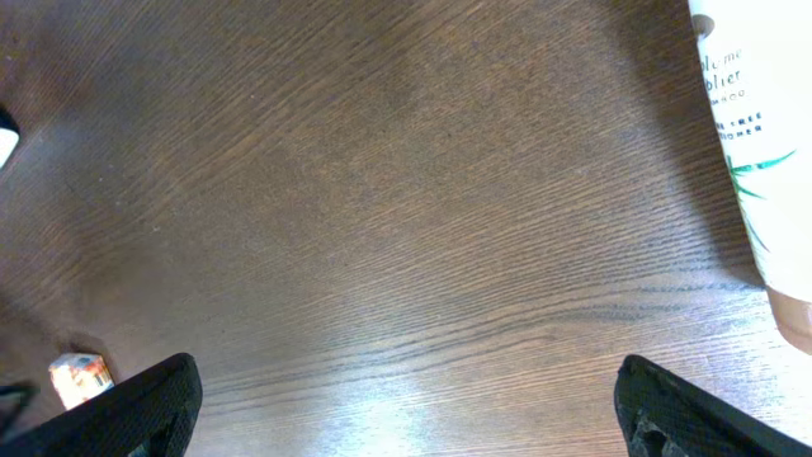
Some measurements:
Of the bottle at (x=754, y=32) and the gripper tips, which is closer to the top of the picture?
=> the bottle at (x=754, y=32)
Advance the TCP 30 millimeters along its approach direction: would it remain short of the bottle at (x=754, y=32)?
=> yes
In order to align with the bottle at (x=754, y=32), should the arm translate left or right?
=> right
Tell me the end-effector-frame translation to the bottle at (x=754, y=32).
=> right by 101 millimeters, then up by 73 millimeters, then forward by 60 millimeters
